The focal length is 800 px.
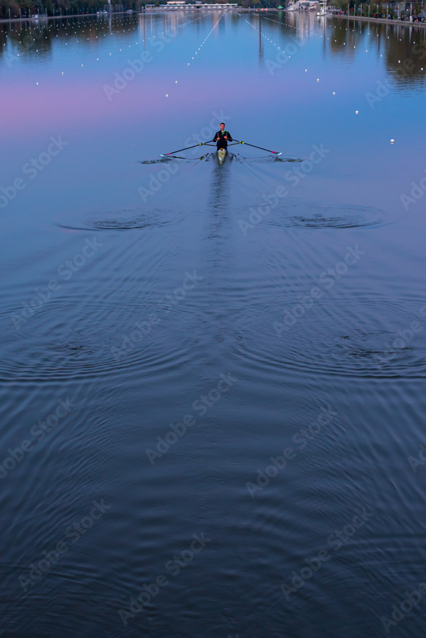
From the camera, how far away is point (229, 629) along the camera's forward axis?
887cm

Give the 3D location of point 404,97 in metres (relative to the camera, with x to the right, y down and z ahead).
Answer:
(13.74, -15.92, 57.50)

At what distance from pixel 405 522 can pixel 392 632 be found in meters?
2.02

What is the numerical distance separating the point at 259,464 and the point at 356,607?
11.0 feet

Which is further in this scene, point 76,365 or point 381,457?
point 76,365

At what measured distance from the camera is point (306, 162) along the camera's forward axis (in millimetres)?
34843

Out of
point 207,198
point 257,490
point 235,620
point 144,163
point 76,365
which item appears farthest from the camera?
point 144,163

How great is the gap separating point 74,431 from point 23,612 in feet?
13.8

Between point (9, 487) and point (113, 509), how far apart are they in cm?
166

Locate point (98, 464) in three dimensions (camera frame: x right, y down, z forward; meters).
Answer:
(-1.75, 2.22, 12.30)

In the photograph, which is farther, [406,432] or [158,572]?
[406,432]

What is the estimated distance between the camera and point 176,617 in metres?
9.12

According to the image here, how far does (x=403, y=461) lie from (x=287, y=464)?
1.76m

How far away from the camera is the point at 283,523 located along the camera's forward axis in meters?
10.8

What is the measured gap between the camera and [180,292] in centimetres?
1923

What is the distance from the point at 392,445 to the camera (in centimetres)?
1262

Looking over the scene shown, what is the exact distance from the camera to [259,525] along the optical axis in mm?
10688

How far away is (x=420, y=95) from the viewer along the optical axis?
58137 millimetres

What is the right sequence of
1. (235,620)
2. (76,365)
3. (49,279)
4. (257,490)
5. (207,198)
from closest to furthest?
(235,620) → (257,490) → (76,365) → (49,279) → (207,198)

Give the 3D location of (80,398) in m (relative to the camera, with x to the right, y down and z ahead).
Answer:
(-2.35, 1.41, 14.28)

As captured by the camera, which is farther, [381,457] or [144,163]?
[144,163]

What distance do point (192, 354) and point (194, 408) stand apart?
81.7 inches

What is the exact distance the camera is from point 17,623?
913 cm
